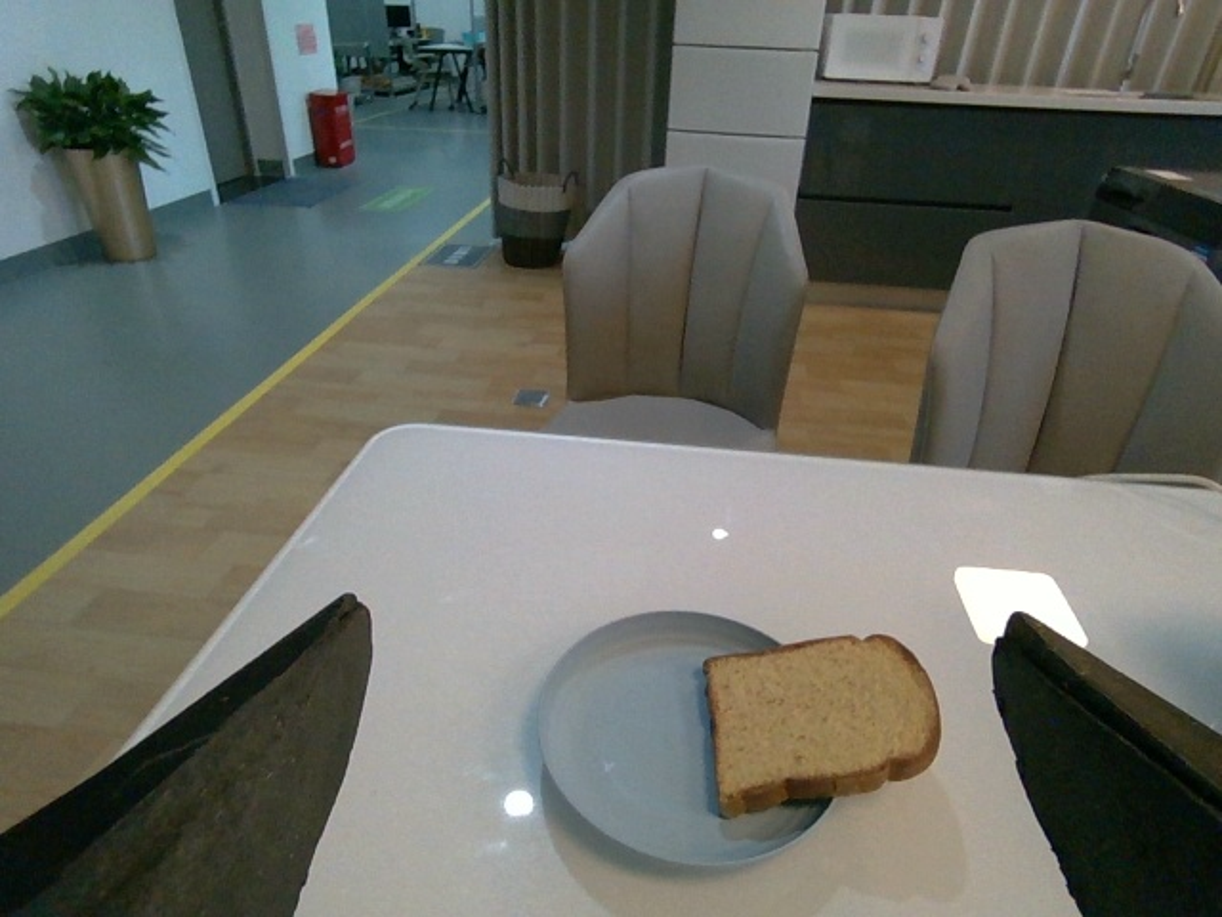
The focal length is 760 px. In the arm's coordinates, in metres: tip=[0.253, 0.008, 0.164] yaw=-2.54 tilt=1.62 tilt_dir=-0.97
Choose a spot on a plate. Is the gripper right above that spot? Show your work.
Plate: pixel (625, 740)
Where the gripper would land: below the image
Gap right in the image: about 0.010 m
Gap up in the image: about 0.285 m
Image right, in the arm's axes = (cos(yaw), sin(yaw)) = (cos(-2.54), sin(-2.54)) = (-0.824, -0.566)
Image up, in the arm's axes = (-sin(yaw), cos(yaw)) = (0.566, -0.824)
Move = gap right * image right + gap up * image up = 0.010 * (-0.824, -0.566) + 0.285 * (0.566, -0.824) = (0.153, -0.240) m
Target = tip + move = (0.253, 0.008) + (0.153, -0.240) = (0.406, -0.232) m
Length of the move = sqrt(0.153^2 + (-0.240)^2) = 0.285 m
Lined up (within 0.02 m)? 0.285 >= 0.02, so no
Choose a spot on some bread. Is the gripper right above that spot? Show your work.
Bread: pixel (816, 717)
Where the gripper would land: below the image
Gap right in the image: about 0.129 m
Gap up in the image: about 0.273 m
Image right, in the arm's axes = (cos(yaw), sin(yaw)) = (cos(-2.54), sin(-2.54)) = (-0.824, -0.566)
Image up, in the arm's axes = (-sin(yaw), cos(yaw)) = (0.566, -0.824)
Move = gap right * image right + gap up * image up = 0.129 * (-0.824, -0.566) + 0.273 * (0.566, -0.824) = (0.048, -0.298) m
Target = tip + move = (0.253, 0.008) + (0.048, -0.298) = (0.301, -0.290) m
Length of the move = sqrt(0.048^2 + (-0.298)^2) = 0.302 m
Lined up (within 0.02 m)? 0.302 >= 0.02, so no
